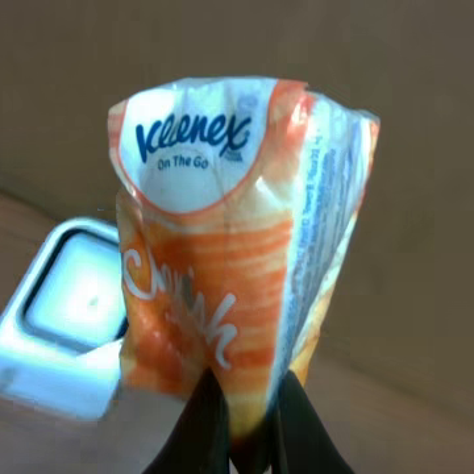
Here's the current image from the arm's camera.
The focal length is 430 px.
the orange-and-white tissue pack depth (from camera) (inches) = 3
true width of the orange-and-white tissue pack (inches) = 2
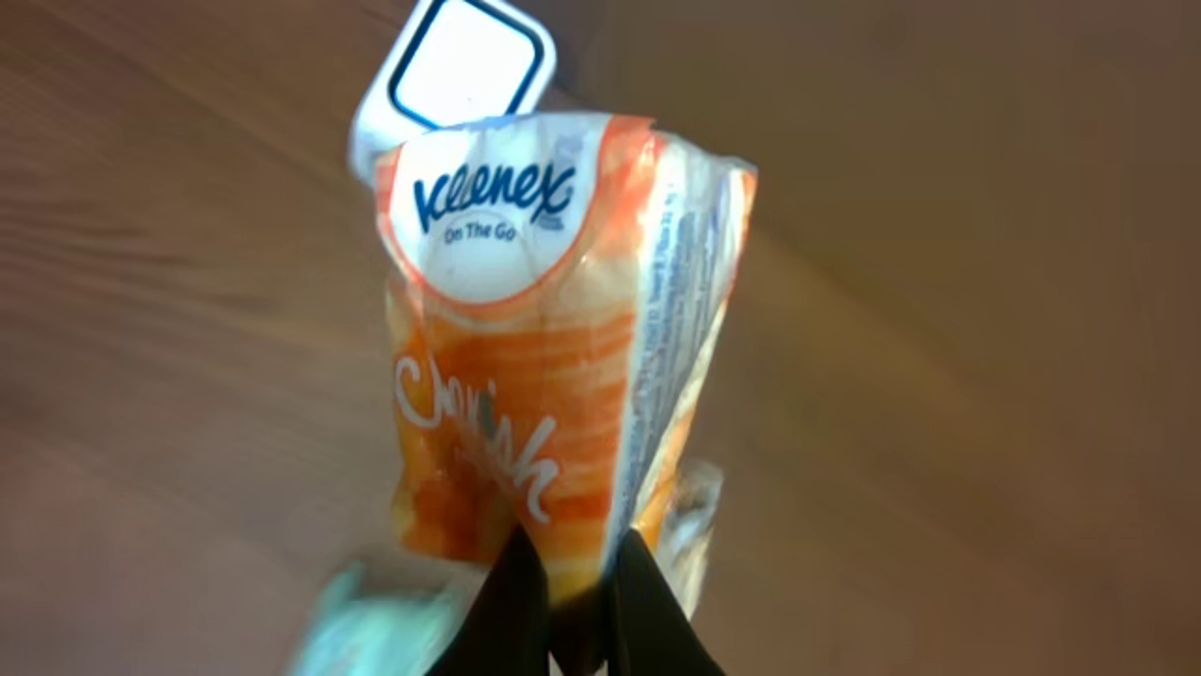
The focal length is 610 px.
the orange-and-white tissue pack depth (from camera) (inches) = 3
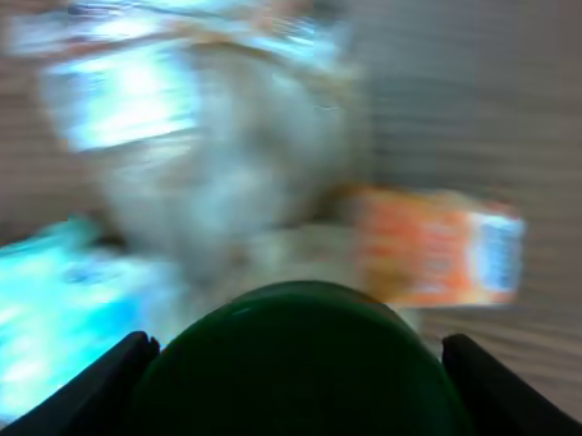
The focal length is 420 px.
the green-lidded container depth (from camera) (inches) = 3
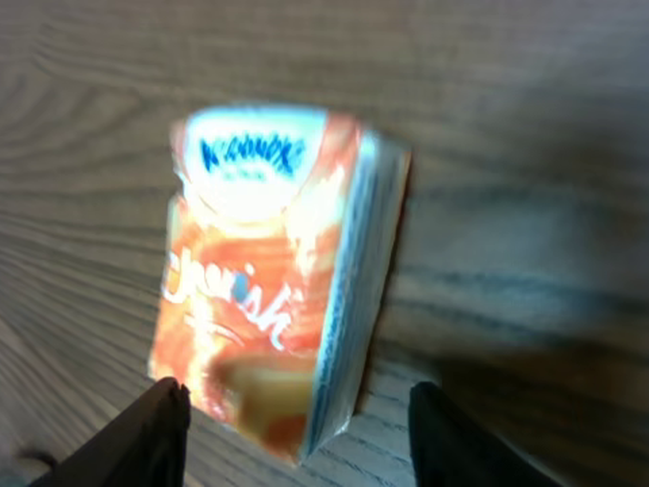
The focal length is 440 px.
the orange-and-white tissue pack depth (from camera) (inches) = 4
